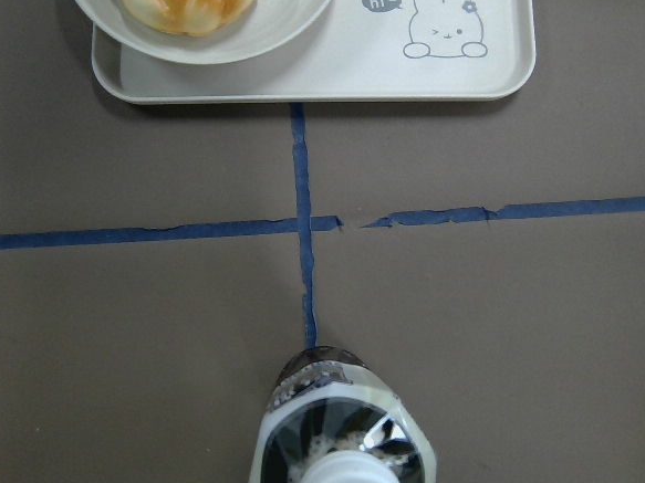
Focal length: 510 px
If I drew a straight line from the point at <75, 243> to the point at <258, 24>, how long would it be? [centimetres]
20 cm
Please estimate how far the point at <567, 409> lies from the point at <450, 262>. [centimetres]
12 cm
What depth would a depth sensor at the camera report for the point at <75, 243>? [centimetres]
35 cm
Looking at this photo, what's the depth of the point at <567, 409>? [centimetres]
34 cm
Range to the point at <258, 24>? [centimetres]
36 cm
From the camera, how far is the point at <436, 81>? [centimetres]
37 cm
Depth of the point at <148, 38> from the viewer? [centimetres]
35 cm
camera to the point at <450, 262> distance pls
[centimetres]
35 cm
